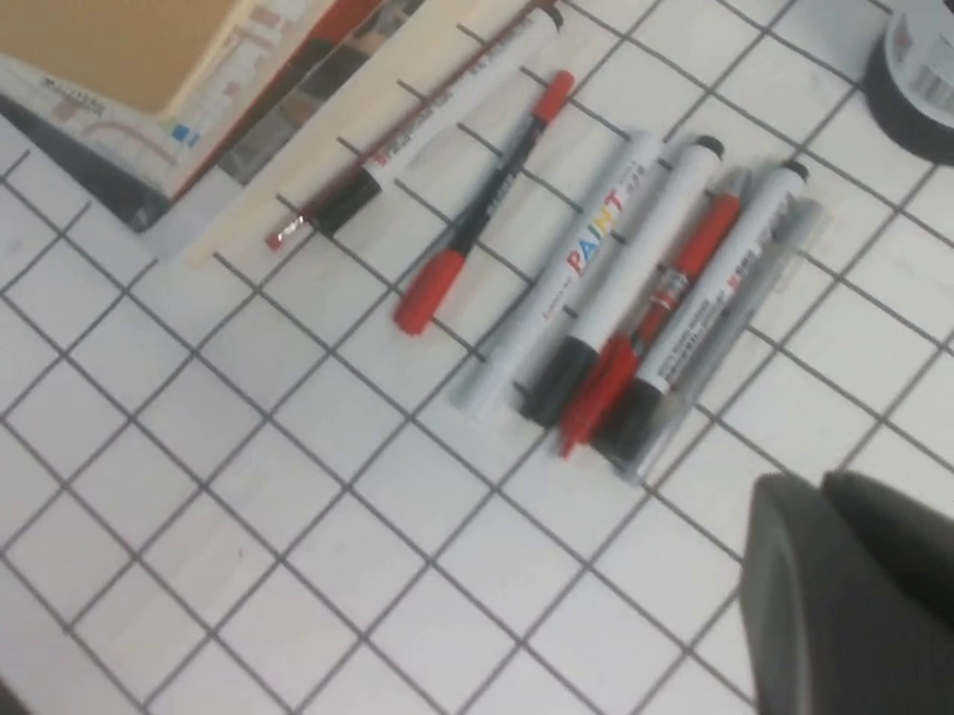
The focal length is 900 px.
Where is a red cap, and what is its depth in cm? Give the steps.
Location: (433, 283)
Opposite edges: (403, 329), (454, 250)
Size in pixels = sqrt((454 - 403)^2 + (329 - 250)^2) = 94 px
Physical size: about 4.1 cm
Distance = focal length * physical size / size in pixels = 900 * 4.1 / 94 = 39.3 cm
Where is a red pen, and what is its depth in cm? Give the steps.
Location: (620, 358)
Opposite edges: (563, 445), (745, 170)
Size in pixels = sqrt((745 - 563)^2 + (445 - 170)^2) = 330 px
Physical size: about 14.3 cm
Distance = focal length * physical size / size in pixels = 900 * 14.3 / 330 = 39.0 cm
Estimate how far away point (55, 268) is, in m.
0.425
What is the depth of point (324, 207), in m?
0.407
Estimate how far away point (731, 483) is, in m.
0.357
